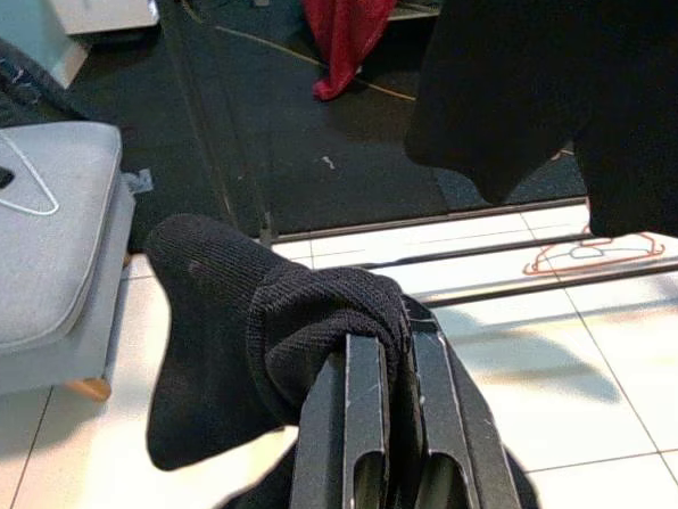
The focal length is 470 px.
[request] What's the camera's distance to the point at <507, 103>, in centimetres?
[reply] 60.0
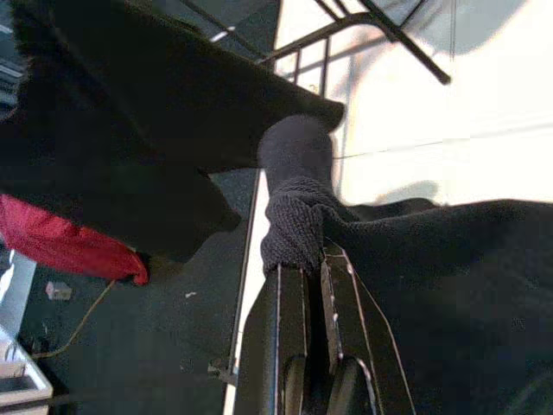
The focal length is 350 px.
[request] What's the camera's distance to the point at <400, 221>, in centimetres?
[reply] 11.8
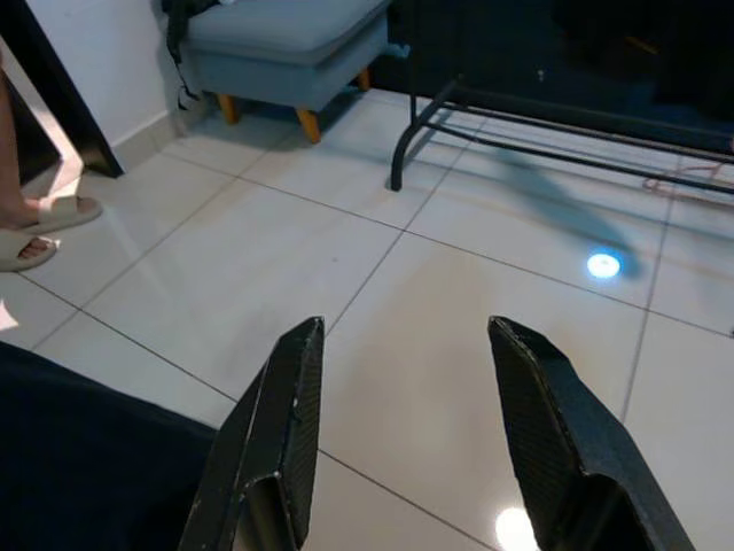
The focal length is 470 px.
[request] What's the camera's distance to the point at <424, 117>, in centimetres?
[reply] 125.4
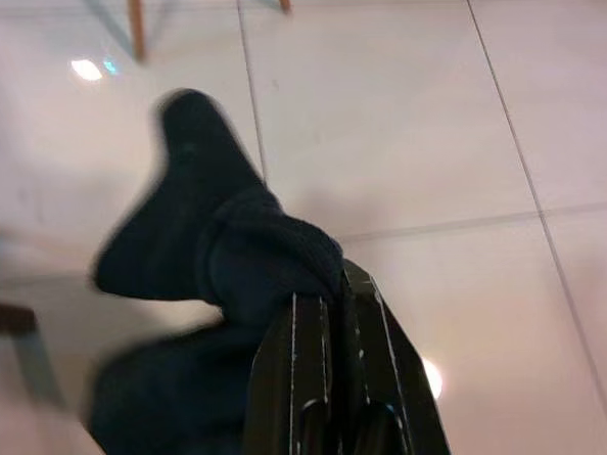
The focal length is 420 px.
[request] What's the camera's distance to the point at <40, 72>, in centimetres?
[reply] 81.9
